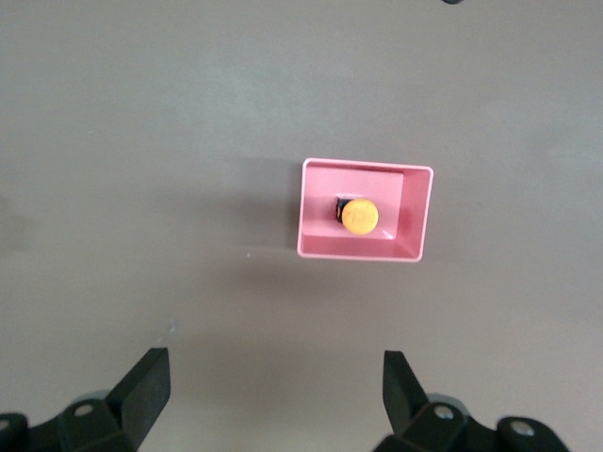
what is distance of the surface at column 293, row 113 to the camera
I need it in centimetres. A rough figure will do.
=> 44cm
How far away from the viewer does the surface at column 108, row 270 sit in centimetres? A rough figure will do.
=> 46cm
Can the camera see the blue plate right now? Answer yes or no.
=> no
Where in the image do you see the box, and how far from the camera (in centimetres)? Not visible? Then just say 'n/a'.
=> column 363, row 253, 43cm
